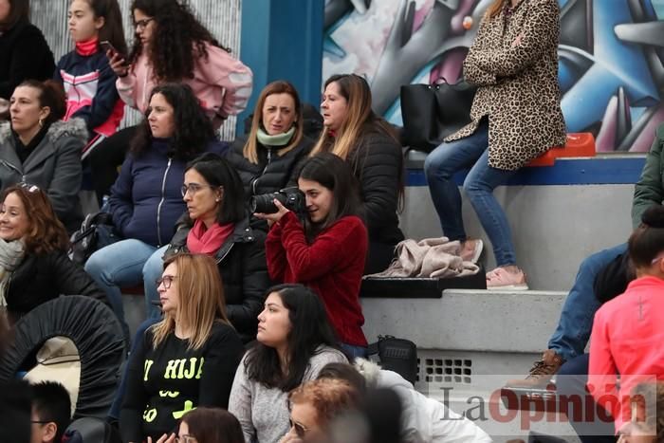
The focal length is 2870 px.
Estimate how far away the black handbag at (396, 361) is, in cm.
1407.8
